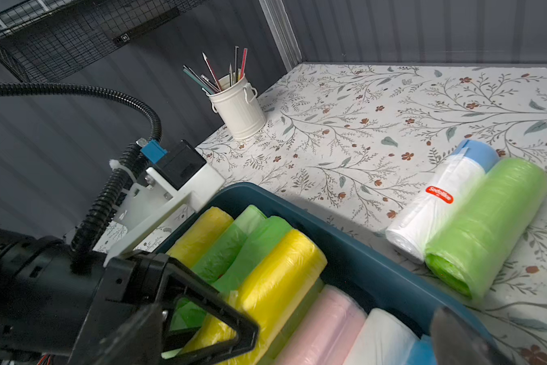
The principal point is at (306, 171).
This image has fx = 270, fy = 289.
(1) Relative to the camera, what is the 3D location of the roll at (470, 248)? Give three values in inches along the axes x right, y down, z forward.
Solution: (5.7, 2.5, 9.0)
